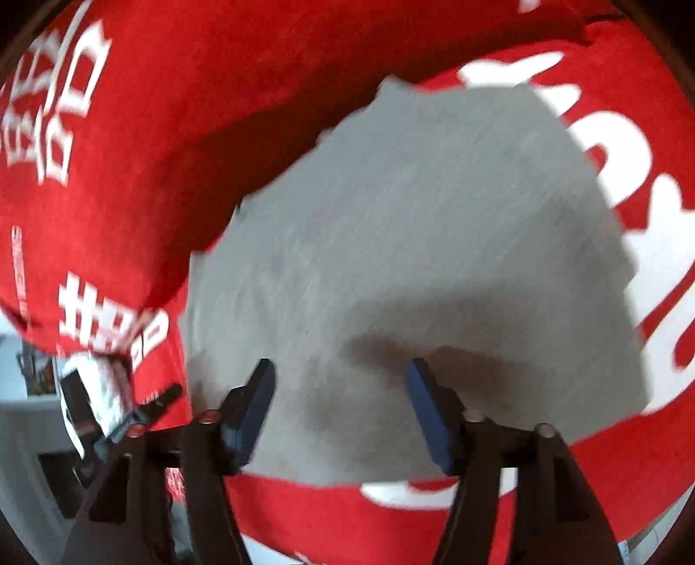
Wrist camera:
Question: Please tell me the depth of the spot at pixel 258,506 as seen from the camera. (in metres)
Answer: 0.253 m.

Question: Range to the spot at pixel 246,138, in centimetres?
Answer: 21.4 cm.

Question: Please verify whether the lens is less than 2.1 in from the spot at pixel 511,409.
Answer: No.

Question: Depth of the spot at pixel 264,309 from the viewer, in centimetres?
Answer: 24.4 cm.

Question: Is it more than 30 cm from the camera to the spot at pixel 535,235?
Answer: No.

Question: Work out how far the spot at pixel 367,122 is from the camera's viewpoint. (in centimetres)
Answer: 19.9 cm.

